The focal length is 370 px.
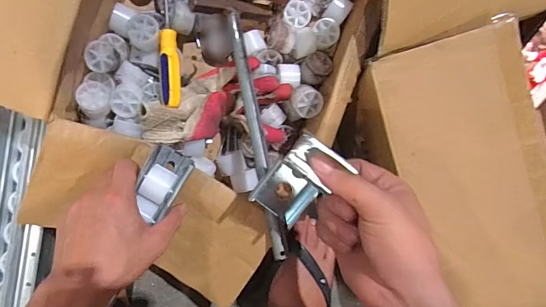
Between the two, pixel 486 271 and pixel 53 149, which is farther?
pixel 486 271

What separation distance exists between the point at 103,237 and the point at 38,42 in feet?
0.606

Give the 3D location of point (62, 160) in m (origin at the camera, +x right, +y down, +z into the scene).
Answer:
(-0.209, 0.007, 0.350)

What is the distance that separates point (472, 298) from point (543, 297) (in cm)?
6.4

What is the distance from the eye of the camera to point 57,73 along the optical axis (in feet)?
1.065

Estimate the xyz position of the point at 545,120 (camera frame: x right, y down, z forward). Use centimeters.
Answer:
(36.5, -4.3, 52.0)

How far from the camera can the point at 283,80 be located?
46.1cm

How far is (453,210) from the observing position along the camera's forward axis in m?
0.393

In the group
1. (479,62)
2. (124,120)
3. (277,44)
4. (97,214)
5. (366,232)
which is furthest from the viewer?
(277,44)

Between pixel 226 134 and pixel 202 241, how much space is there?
149mm

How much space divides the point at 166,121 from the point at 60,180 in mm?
125

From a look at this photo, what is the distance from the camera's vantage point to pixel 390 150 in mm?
391

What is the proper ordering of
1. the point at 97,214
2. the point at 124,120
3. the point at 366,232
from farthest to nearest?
1. the point at 124,120
2. the point at 97,214
3. the point at 366,232

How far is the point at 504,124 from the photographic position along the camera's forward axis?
0.381 m

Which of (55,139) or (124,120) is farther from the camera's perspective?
(124,120)

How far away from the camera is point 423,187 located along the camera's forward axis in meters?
0.389

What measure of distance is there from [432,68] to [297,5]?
0.636ft

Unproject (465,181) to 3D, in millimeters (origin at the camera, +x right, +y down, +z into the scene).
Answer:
(197, 29, 392)

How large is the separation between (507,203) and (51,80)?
1.504ft

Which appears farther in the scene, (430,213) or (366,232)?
(430,213)

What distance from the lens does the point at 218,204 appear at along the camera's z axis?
0.390 metres

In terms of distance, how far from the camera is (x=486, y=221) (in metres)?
0.391

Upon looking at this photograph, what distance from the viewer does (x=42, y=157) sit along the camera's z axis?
1.108 ft
